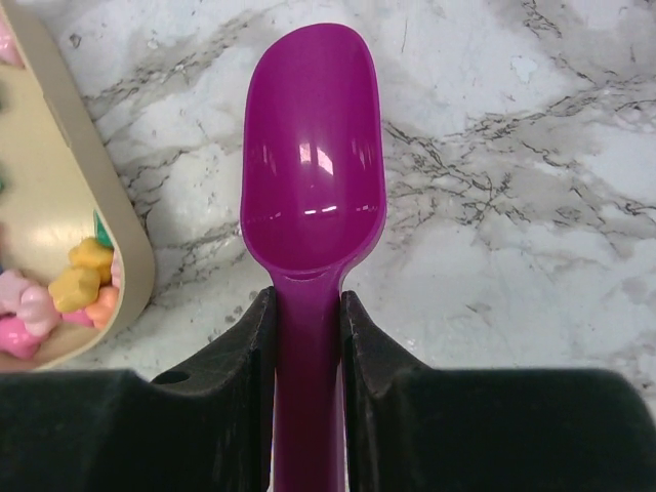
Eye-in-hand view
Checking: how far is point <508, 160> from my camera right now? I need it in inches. ~8.7 inches.
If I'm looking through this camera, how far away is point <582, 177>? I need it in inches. ~8.8 inches.
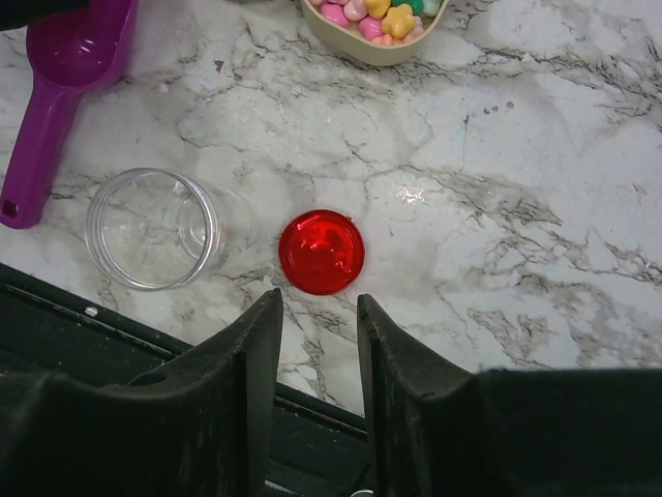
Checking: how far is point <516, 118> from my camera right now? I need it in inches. ~12.3 inches.
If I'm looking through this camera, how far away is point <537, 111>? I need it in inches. ~12.3 inches.
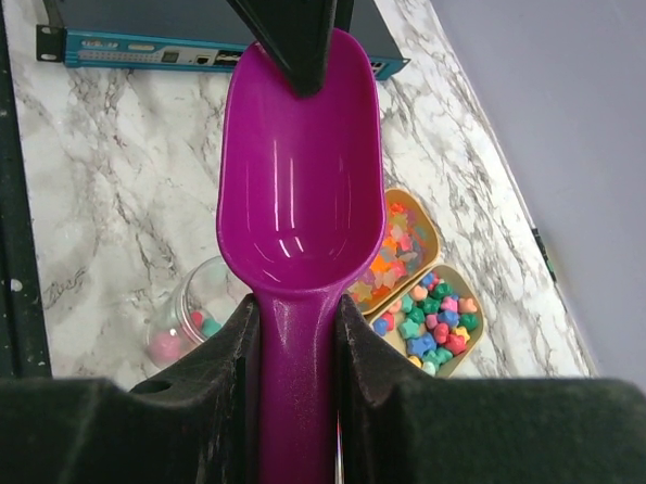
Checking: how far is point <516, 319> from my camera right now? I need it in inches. ~24.1 inches.
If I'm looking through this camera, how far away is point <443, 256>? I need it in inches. ~22.8 inches.
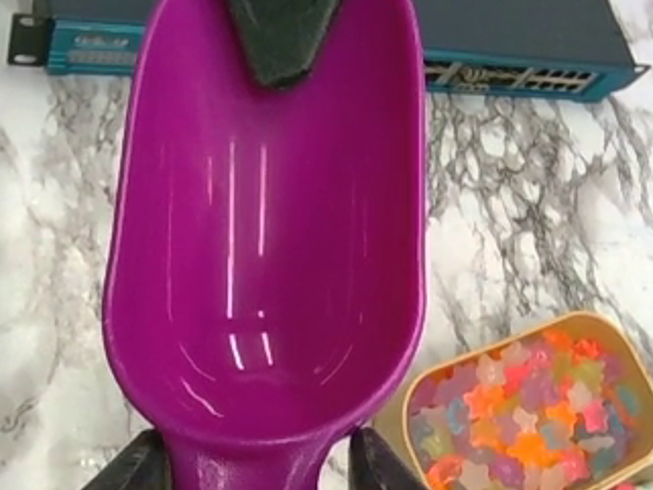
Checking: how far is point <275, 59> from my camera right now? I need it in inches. ~6.7 inches.
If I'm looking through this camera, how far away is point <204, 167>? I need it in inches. ~6.7 inches.
